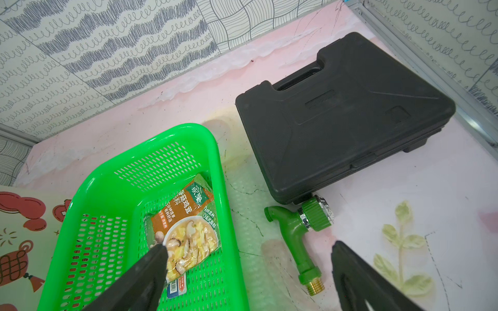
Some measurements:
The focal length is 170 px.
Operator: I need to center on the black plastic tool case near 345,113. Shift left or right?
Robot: Right
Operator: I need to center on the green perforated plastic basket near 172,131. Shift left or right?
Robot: Left
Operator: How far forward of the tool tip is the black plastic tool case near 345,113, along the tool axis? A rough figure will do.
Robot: 6 in
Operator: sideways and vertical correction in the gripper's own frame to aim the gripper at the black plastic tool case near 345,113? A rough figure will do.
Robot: Right by 5 in, up by 1 in
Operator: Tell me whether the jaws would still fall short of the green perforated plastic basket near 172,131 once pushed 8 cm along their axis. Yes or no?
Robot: Yes
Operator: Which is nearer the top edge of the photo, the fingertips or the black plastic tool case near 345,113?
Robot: The black plastic tool case near 345,113
